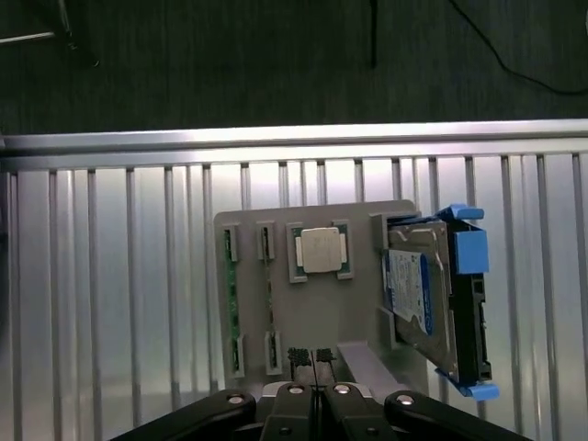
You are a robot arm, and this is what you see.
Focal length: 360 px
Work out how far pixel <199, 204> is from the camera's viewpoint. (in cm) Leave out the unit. 37.5
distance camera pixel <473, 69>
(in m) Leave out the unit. 1.279
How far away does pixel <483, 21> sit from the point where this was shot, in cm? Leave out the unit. 129.4
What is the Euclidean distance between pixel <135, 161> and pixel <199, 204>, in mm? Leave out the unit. 81
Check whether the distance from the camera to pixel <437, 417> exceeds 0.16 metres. no
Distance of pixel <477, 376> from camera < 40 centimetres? yes
